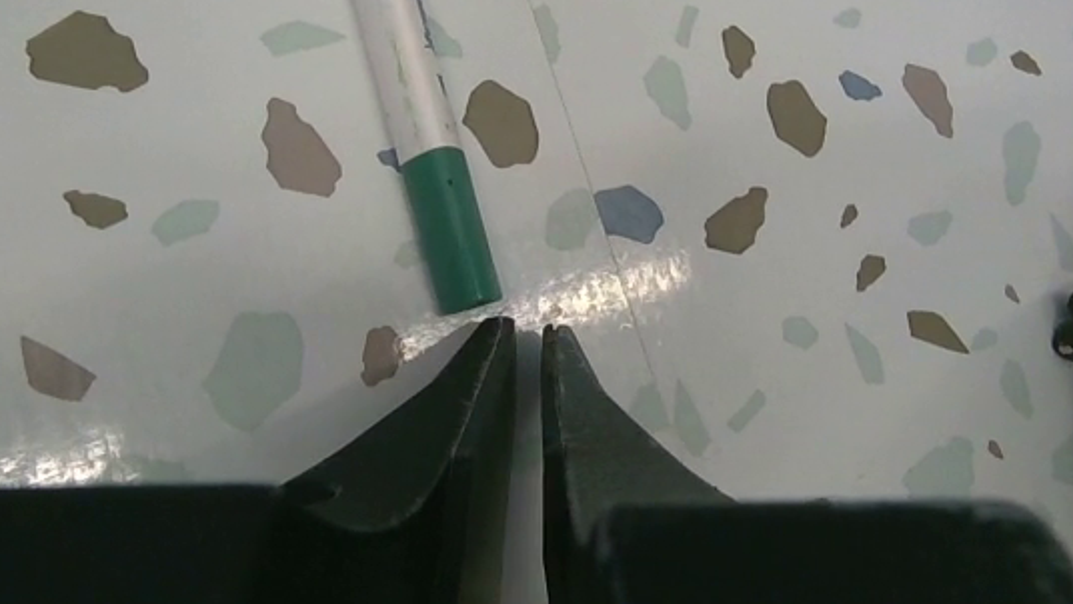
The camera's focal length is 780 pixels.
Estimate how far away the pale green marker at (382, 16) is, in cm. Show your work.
Real size ≈ 1.2 cm
Endpoints: (359, 23), (419, 7)
Size in pixels = √((419 - 359)² + (23 - 7)²) = 62 px
Depth = focal length · real size / size in pixels = 780 · 1.2 / 62 = 15.1 cm
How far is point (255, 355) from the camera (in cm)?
14.0
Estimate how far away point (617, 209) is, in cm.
16.7
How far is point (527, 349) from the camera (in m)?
0.12
